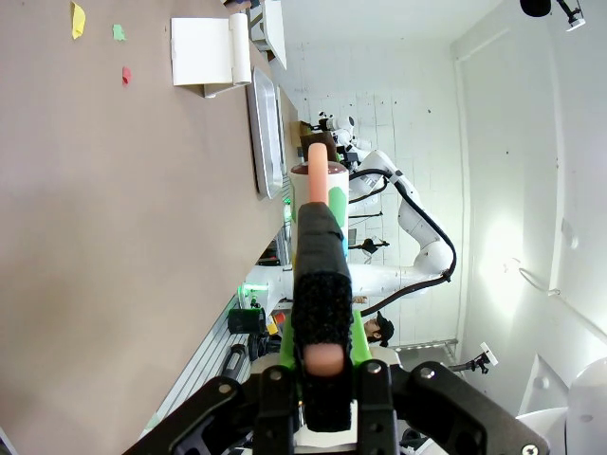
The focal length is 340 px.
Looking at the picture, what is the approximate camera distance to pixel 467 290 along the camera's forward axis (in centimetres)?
441.1

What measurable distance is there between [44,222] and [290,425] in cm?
22.0

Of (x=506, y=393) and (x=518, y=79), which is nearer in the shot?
(x=518, y=79)

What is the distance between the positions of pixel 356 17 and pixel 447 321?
13.808ft

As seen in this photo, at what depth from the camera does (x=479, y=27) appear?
288.5cm

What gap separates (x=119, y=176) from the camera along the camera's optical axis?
0.290 m

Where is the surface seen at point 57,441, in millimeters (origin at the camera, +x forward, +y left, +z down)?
(167, 180, 140)

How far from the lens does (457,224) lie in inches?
171.34

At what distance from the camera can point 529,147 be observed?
8.092 ft

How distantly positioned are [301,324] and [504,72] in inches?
140.77

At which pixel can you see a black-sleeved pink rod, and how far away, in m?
(320,190), 0.161 m

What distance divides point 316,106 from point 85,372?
4.539 m

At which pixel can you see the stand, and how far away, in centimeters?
(211, 52), 41.0 centimeters

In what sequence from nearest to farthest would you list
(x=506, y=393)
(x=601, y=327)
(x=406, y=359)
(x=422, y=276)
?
(x=422, y=276)
(x=601, y=327)
(x=506, y=393)
(x=406, y=359)

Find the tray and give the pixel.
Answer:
(266,124)

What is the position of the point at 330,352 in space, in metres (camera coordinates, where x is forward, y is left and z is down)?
(0.107, -0.007, 0.035)

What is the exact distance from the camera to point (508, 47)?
2.422 metres

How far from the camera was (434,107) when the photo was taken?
4070 mm

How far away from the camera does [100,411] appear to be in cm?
22.5

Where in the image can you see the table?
(96,238)
